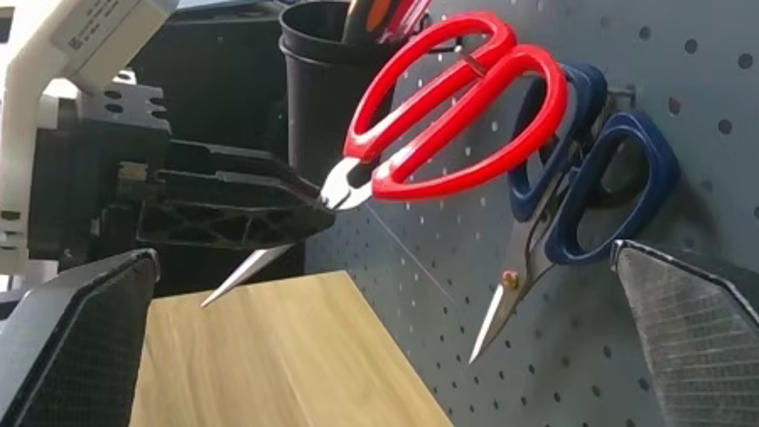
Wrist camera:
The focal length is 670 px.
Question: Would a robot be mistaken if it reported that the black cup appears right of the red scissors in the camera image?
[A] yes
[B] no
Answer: A

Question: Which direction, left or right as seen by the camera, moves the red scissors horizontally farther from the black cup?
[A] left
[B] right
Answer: B

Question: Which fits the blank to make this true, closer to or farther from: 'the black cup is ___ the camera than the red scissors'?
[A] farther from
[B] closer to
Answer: A

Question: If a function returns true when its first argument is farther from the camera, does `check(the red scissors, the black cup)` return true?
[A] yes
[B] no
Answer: B

